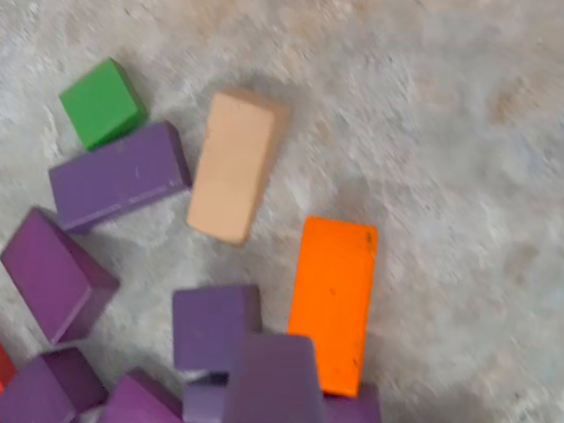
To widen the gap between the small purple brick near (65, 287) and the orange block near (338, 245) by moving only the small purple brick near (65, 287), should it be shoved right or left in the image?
left

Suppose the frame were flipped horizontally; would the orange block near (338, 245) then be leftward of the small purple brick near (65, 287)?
yes

